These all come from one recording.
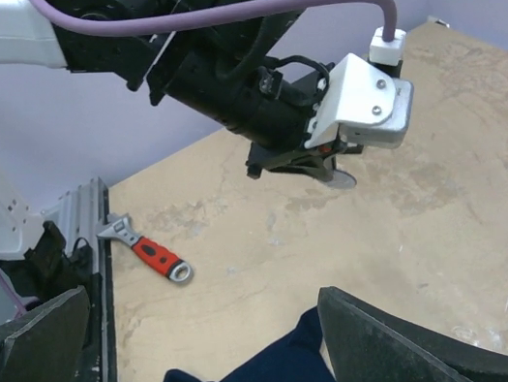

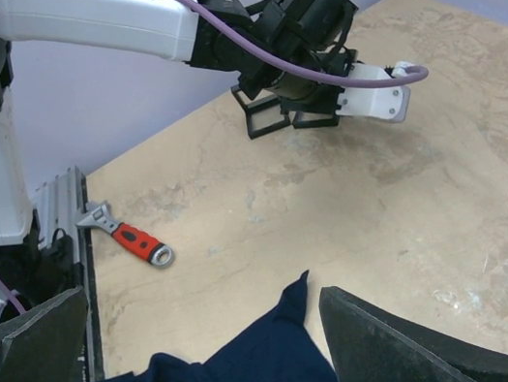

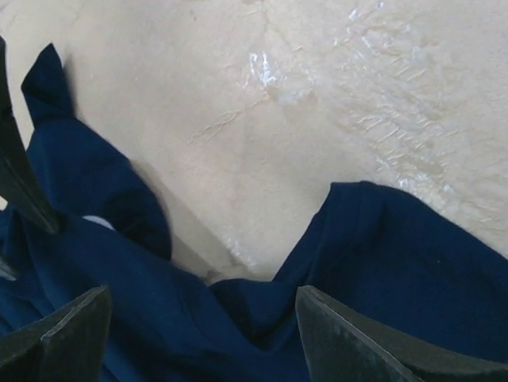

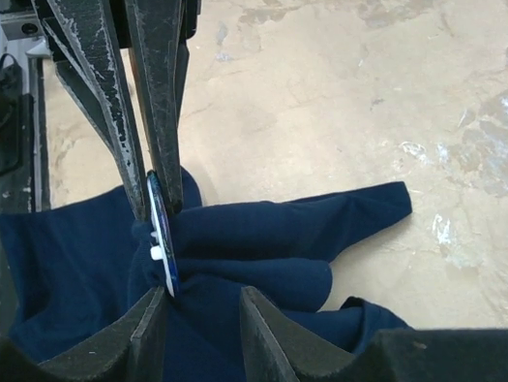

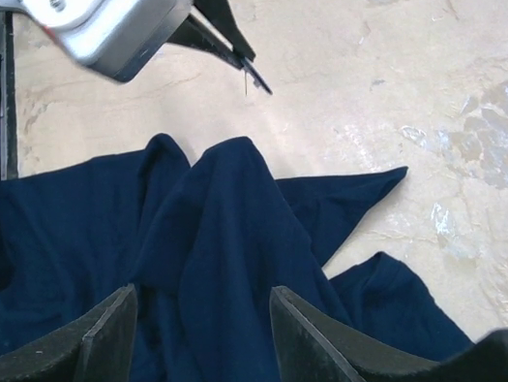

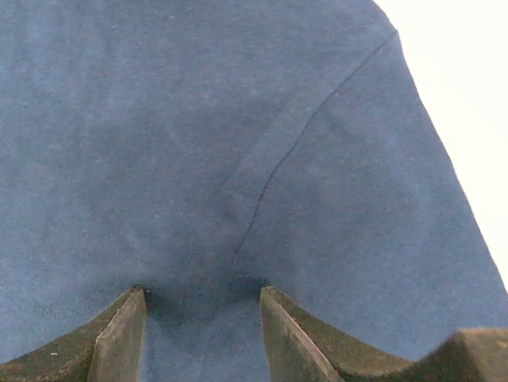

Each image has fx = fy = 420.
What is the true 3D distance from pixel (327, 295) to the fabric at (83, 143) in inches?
3.9

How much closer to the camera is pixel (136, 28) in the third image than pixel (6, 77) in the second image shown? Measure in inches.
4.3

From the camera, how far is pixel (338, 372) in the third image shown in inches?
4.0

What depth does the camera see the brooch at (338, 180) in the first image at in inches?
17.8

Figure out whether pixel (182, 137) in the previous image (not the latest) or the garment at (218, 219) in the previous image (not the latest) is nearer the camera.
garment at (218, 219) in the previous image (not the latest)

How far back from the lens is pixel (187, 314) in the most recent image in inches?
5.8

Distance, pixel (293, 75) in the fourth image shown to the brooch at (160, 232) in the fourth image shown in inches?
14.3

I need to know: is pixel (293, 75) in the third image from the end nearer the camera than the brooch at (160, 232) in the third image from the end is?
Nope.

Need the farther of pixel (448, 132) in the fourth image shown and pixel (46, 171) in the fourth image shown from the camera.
pixel (46, 171) in the fourth image shown

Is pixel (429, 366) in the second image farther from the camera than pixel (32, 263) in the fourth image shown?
Nope.

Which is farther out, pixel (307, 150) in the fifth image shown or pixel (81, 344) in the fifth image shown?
pixel (307, 150) in the fifth image shown

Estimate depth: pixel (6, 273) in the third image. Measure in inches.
8.8

